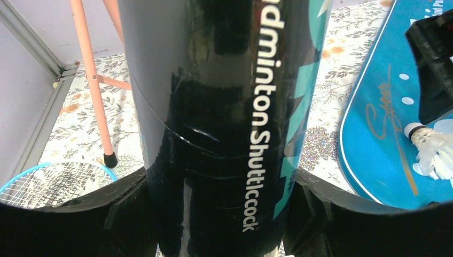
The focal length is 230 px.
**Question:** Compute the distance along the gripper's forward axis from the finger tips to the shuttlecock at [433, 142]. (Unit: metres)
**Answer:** 0.103 meters

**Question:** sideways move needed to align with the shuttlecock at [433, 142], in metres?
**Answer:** Right: 0.278 meters

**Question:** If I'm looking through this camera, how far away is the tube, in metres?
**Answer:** 0.057 meters

